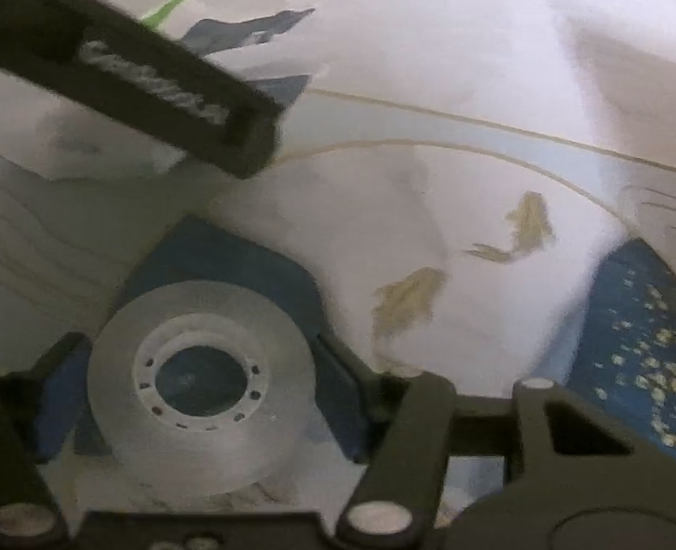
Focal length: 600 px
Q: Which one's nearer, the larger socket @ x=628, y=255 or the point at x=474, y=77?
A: I can't find the larger socket in this picture.
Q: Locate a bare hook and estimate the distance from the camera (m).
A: No bare hook in view, so I can't say.
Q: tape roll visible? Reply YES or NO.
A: YES.
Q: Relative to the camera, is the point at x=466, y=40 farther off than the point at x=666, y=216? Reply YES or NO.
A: YES.
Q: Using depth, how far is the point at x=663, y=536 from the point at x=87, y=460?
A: 0.126 m.
